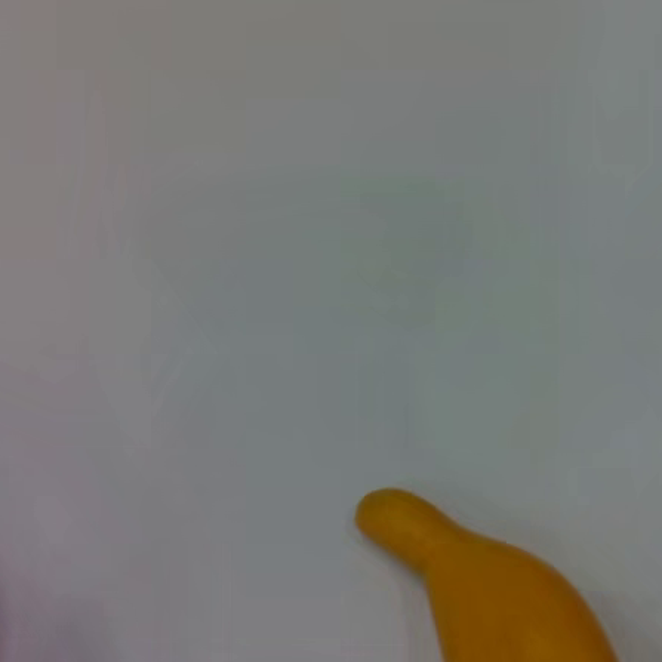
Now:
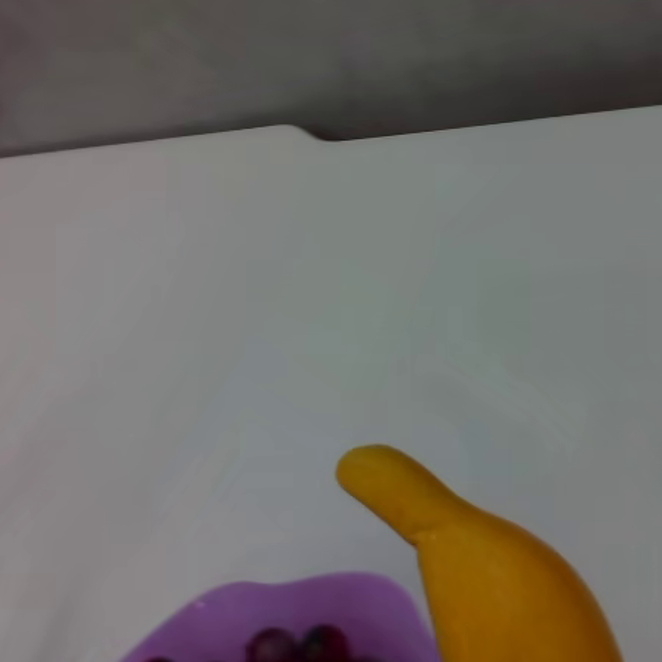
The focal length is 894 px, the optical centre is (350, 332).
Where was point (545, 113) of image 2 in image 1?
out of view
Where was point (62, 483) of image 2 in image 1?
out of view
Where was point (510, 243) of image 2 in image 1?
out of view
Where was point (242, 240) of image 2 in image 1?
out of view
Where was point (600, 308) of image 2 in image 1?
[82, 79]
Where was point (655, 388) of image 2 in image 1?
[130, 162]
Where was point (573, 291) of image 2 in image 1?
[55, 61]
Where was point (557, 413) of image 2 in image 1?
[18, 198]
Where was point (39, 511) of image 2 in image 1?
out of view
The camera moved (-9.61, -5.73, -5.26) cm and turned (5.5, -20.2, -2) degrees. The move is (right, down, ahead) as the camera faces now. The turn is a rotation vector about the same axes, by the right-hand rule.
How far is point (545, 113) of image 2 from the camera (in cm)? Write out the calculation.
Same point in image 1: out of view, so can't triangulate
Estimated depth ≈ 59.8 cm
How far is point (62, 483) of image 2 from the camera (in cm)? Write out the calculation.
Same point in image 1: out of view, so can't triangulate
Estimated depth ≈ 55.2 cm
